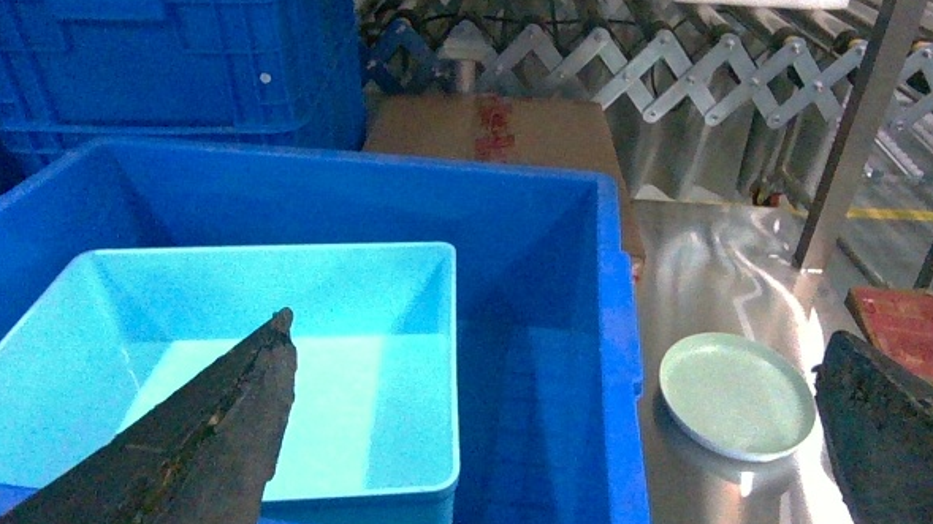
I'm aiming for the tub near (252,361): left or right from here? Left
